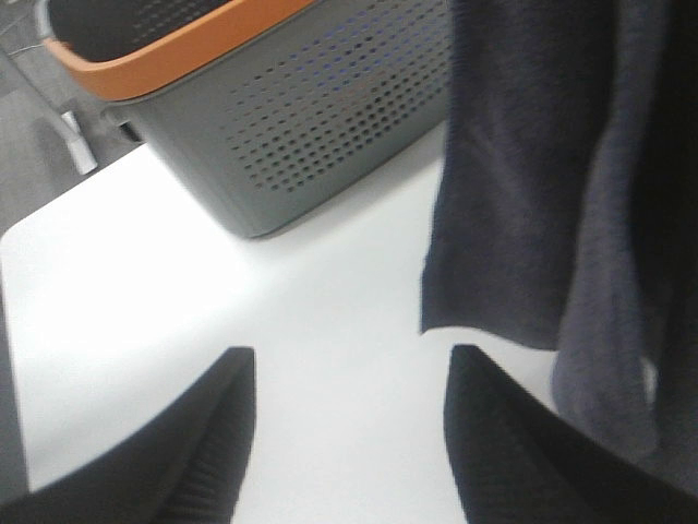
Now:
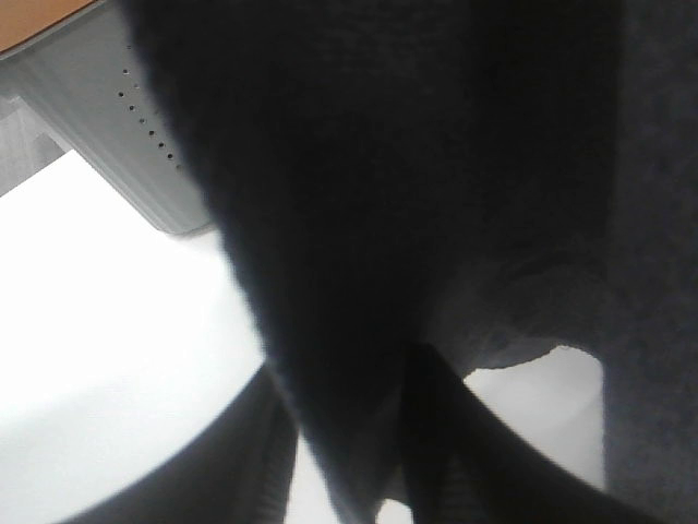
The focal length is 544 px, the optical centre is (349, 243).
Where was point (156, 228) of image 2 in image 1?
[231, 233]
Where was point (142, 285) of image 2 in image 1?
[222, 280]
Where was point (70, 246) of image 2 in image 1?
[149, 243]
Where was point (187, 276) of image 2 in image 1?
[262, 275]
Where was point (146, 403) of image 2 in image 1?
hidden
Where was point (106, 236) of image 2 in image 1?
[182, 236]
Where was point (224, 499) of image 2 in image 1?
on the gripper
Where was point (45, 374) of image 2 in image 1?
[144, 351]
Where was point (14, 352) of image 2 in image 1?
[111, 331]
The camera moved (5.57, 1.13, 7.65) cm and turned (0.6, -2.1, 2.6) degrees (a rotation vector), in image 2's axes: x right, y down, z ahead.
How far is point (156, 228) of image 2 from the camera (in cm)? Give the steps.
Same point in image 1: (231, 233)
Lens distortion: small
Corrected for the turn = (231, 233) rotated by (-0.6, 2.1, -2.6) degrees = (252, 244)
Parallax in x = 252 - 156 = 96 px
Pixels from centre = 252 - 349 = -97 px
Depth = (focal length × move right - pixels from centre × move ahead) / parallax = (544 × 5.57 - (-97) × 7.65) / 96 = (3030.08 - (-742.05)) / 96 = 3772.13 / 96 = 39.3 cm
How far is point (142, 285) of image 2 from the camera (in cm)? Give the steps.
Same point in image 1: (222, 280)
Lens distortion: small
Corrected for the turn = (222, 280) rotated by (-0.6, 2.1, -2.6) degrees = (245, 291)
Parallax in x = 245 - 142 = 103 px
Pixels from centre = 245 - 349 = -104 px
Depth = (focal length × move right - pixels from centre × move ahead) / parallax = (544 × 5.57 - (-104) × 7.65) / 103 = (3030.08 - (-795.6)) / 103 = 3825.68 / 103 = 37.1 cm
